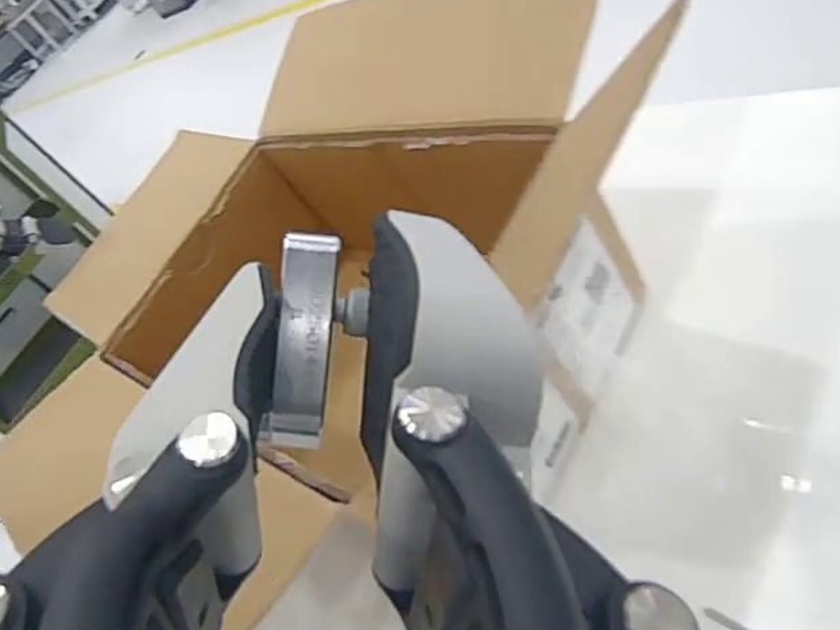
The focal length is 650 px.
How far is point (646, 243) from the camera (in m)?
0.471
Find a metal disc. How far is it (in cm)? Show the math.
Position in the image: (301, 374)
Edges: (290, 447), (315, 234)
Span in the image = sqrt((315 - 290)^2 + (447 - 234)^2) = 214 px
Physical span: about 4.1 cm
Distance from the camera = focal length * physical span / span in the image = 650 * 4.1 / 214 = 12.5 cm
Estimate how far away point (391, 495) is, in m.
0.087
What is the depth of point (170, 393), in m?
0.097
